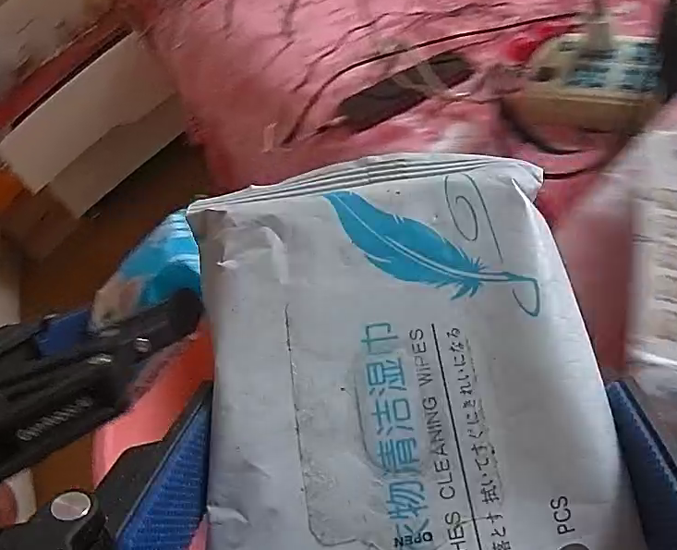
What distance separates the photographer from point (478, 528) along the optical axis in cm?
8.6

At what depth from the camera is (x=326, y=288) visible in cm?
11.4

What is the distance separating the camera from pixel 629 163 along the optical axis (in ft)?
0.750

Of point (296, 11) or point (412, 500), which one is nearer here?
point (412, 500)

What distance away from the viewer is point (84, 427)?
162 millimetres

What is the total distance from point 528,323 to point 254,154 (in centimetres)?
60.9

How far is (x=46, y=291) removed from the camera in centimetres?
160.7

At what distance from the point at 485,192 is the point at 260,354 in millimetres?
60

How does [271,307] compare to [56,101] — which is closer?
[271,307]

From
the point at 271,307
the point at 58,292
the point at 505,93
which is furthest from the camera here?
the point at 58,292

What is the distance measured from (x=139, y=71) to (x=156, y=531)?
1.568m

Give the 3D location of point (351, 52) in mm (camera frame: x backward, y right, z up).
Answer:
(-639, 10, 262)

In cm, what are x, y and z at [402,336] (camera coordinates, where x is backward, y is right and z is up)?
(-10.7, 1.2, -1.2)

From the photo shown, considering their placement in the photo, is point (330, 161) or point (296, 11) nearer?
point (330, 161)

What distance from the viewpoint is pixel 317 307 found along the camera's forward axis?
0.112m

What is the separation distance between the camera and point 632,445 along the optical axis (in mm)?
88

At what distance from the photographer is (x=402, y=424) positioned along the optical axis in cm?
9.8

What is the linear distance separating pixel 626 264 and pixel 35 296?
5.885 ft

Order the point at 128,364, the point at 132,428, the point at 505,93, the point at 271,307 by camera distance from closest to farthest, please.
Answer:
the point at 271,307 < the point at 128,364 < the point at 132,428 < the point at 505,93

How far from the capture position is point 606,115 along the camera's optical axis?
1.228 ft

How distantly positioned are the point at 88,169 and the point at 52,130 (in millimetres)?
215

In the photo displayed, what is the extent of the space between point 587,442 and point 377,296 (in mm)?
49

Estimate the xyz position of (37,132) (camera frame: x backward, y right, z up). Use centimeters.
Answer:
(-137.4, -83.9, 36.8)
